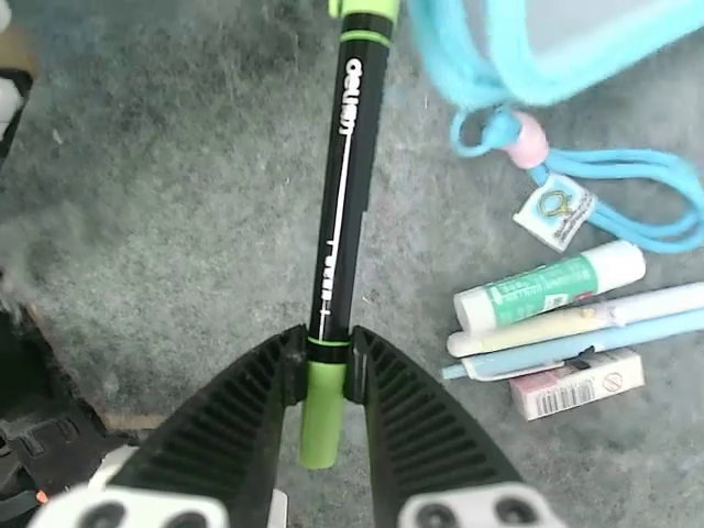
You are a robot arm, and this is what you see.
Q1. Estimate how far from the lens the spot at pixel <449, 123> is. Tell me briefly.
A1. From the lens, the spot at pixel <449, 123> is about 21.8 cm away.

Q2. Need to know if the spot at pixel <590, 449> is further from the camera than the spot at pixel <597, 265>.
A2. Yes

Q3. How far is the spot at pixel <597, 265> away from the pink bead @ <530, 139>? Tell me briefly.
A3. As the crow flies, the spot at pixel <597, 265> to the pink bead @ <530, 139> is 6.3 cm.

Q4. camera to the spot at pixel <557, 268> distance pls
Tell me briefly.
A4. In this image, the depth of the spot at pixel <557, 268> is roughly 21.8 cm.

